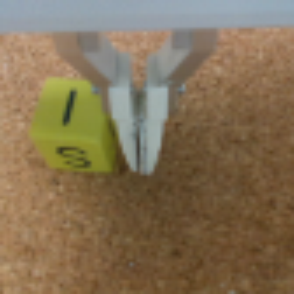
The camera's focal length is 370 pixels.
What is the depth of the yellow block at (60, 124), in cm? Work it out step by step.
True size ~ 3.5 cm
Edges: (33, 124), (110, 124)
Apparent size = 110 - 33 = 77 px
Depth = focal length * true size / apparent size = 370 * 3.5 / 77 = 16.8 cm
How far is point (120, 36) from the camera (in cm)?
23.7
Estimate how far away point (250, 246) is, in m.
0.17
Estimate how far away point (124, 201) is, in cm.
18.6
